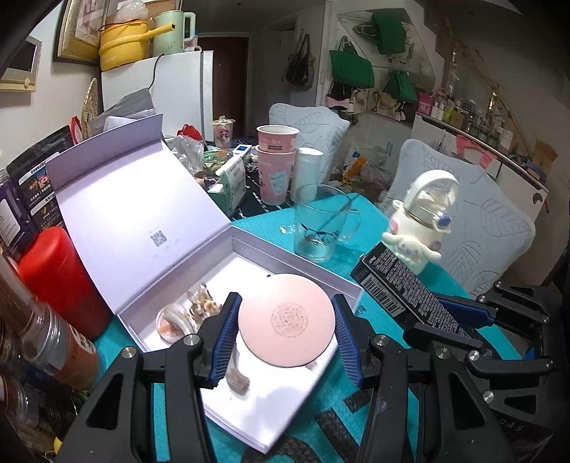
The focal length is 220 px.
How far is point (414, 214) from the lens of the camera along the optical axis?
285 mm

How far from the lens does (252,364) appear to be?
0.229 metres

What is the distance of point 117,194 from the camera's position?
0.249 metres

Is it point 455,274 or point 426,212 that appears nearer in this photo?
point 426,212

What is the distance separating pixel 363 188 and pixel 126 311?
2048 mm

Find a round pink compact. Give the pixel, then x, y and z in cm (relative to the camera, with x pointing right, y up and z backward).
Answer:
(286, 322), at (0.1, -4.0, -10.2)

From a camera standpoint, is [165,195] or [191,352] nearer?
[191,352]

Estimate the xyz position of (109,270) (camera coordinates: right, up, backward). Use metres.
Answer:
(-0.219, -0.037, -0.209)

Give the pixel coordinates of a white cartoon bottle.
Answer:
(424,220)

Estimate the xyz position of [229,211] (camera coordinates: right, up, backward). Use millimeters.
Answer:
(-113, 62, -443)

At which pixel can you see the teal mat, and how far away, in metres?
[363,208], 0.512 metres

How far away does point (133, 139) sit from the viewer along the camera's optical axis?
0.911 ft

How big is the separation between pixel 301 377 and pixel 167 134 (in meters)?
1.019

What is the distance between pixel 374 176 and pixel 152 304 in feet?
6.519

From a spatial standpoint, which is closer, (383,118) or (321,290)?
(321,290)

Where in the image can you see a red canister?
(60, 281)

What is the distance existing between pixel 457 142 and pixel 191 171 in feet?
4.973

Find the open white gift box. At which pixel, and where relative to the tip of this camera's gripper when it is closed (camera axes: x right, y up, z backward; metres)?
(249, 402), offset (-0.038, -0.145, -0.062)

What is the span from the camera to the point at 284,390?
207mm

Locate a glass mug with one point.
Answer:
(316,224)

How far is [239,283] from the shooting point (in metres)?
0.321

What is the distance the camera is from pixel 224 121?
0.700 m

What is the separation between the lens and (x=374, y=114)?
1938mm
